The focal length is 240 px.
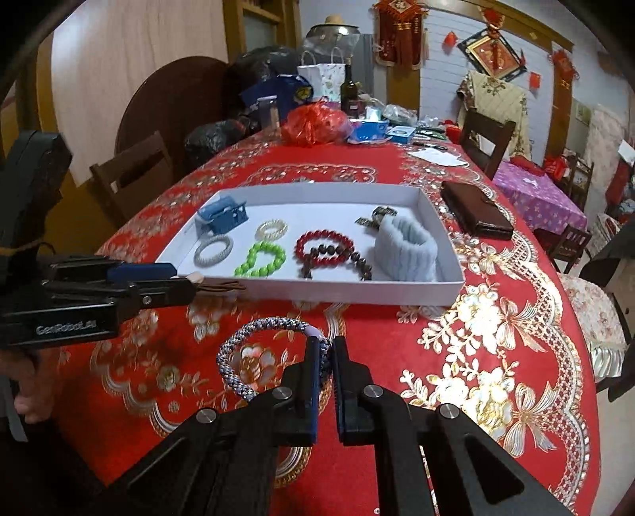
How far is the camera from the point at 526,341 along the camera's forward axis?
0.175 meters

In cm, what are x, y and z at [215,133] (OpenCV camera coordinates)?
(-43.8, -62.5, 83.1)

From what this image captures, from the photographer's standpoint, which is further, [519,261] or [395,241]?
[519,261]

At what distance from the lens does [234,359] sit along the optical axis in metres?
0.195

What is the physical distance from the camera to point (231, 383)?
120 mm

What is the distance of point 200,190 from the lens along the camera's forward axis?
0.491 m

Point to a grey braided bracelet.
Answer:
(246, 357)

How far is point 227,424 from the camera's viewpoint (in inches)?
2.59

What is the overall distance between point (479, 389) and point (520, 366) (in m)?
0.055

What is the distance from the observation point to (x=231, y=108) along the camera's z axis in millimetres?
1201

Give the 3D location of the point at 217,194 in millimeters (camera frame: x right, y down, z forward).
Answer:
(-174, -149, 376)

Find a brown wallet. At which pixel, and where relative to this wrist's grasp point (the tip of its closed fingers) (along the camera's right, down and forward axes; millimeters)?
[476, 214], offset (237, -137, 176)

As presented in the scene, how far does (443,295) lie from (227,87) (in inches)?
65.78

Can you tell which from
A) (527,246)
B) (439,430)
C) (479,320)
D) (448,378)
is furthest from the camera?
(527,246)

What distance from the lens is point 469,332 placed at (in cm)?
19.4

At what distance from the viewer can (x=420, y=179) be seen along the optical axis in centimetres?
44.6

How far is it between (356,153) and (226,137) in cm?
64.8

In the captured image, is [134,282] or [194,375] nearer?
[134,282]

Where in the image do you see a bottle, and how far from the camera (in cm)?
[350, 93], 78.1 cm

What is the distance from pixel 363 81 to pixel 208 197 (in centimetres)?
184.1
